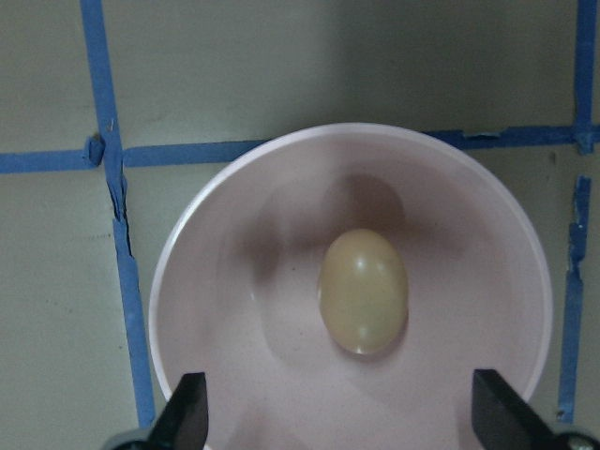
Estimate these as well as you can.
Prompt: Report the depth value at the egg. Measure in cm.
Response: About 19.1 cm.

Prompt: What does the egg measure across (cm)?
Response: Something like 4.0 cm.

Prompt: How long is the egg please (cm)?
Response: Looks like 5.7 cm.

